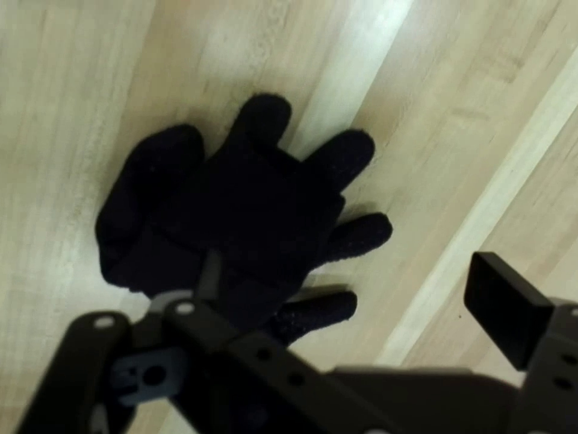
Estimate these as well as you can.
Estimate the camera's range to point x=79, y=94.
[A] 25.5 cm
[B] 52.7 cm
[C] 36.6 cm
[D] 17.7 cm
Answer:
D
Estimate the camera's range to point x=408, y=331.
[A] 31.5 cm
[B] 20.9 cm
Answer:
A
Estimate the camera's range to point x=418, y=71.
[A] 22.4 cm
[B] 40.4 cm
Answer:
A
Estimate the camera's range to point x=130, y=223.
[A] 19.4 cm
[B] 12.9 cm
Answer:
A
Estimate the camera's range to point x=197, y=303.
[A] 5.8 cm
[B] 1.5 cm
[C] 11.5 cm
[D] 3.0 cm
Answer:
C
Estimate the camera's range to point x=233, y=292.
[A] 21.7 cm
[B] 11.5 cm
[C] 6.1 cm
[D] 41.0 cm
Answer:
A
